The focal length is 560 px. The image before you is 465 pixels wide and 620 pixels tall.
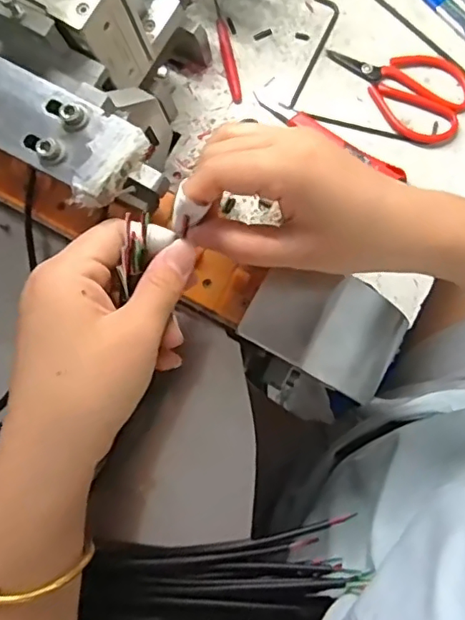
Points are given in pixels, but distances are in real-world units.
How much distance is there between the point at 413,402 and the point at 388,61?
1.003 ft

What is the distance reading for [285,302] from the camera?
1.046 ft

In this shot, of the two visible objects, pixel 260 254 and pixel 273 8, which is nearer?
pixel 260 254

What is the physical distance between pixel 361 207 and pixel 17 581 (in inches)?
8.07

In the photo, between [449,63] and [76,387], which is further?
[449,63]

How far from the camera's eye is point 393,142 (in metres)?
0.457

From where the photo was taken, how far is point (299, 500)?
47.6 centimetres

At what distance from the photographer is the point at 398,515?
1.116 ft

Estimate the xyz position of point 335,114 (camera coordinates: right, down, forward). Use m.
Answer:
(0.092, -0.174, 0.467)

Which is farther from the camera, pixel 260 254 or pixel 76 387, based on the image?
pixel 260 254

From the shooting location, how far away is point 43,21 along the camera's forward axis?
0.295 m

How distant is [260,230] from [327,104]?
258 millimetres

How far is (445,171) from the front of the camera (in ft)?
1.482

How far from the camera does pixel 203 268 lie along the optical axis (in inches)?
13.10

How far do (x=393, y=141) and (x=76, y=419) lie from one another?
0.356 metres

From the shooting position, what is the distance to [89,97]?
0.868 feet

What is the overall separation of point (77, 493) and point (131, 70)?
26.4 cm

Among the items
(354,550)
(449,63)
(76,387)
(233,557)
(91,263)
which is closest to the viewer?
(76,387)

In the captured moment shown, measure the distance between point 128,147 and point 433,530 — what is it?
235mm

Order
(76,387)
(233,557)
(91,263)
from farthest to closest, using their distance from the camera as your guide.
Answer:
(233,557) → (91,263) → (76,387)

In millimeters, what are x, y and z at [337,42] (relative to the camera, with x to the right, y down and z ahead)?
(95, -244, 474)

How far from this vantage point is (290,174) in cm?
23.8

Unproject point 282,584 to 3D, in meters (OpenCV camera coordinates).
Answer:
(0.030, 0.149, 0.326)
